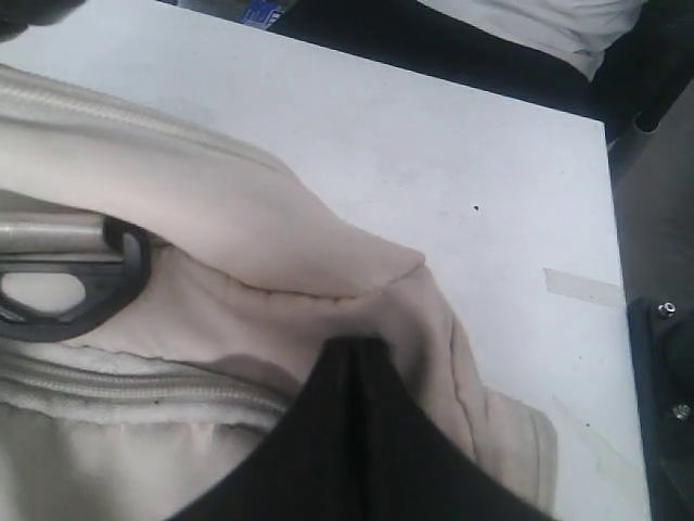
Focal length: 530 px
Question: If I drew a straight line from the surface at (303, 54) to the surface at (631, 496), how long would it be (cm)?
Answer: My estimate is 43.6 cm.

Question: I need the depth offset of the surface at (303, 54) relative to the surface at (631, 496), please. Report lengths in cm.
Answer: About 22.4 cm further away.

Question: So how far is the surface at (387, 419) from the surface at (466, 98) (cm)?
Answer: approx 46.6 cm

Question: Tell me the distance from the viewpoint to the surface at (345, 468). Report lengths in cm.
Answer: The camera is 7.5 cm from the surface at (345, 468).

